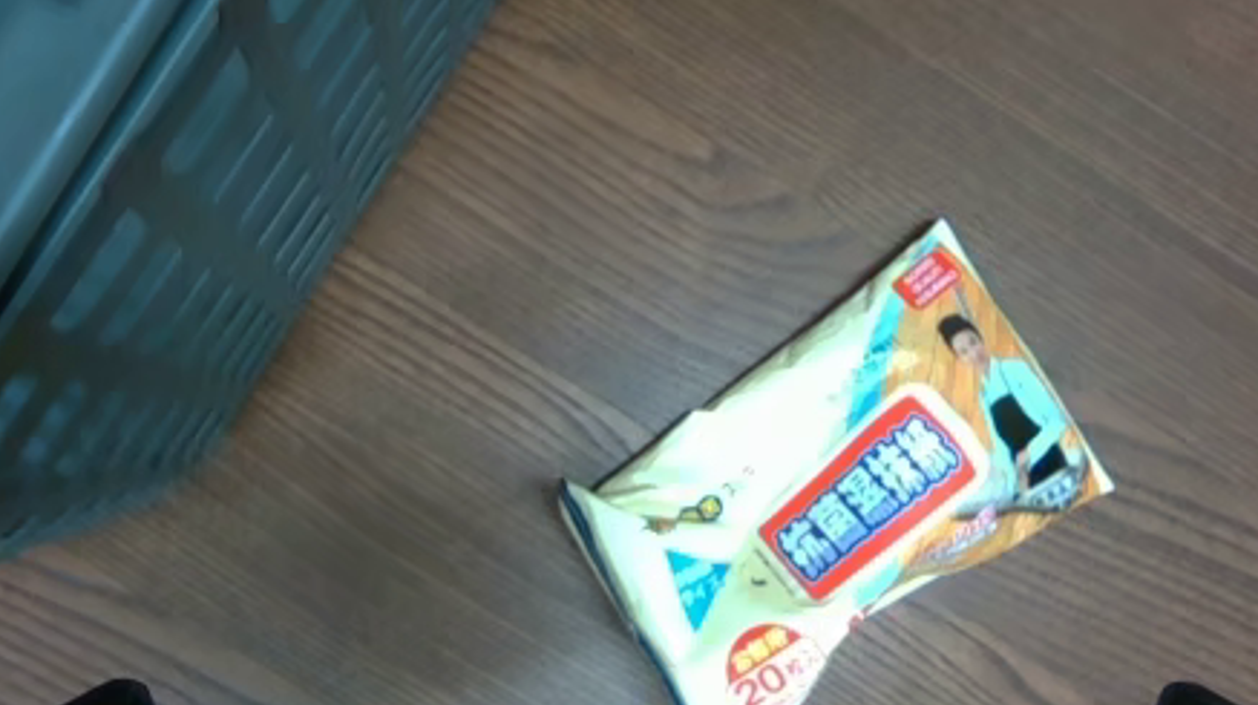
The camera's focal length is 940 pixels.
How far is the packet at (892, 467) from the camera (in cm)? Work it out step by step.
Real size ≈ 19.6 cm
Opposite edges: (643, 641), (1035, 368)
Apparent size = sqrt((1035 - 643)^2 + (641 - 368)^2) = 478 px
Depth = focal length * real size / apparent size = 940 * 19.6 / 478 = 38.5 cm
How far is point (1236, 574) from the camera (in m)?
0.423
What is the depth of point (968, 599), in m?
0.406
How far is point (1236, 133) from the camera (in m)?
0.441
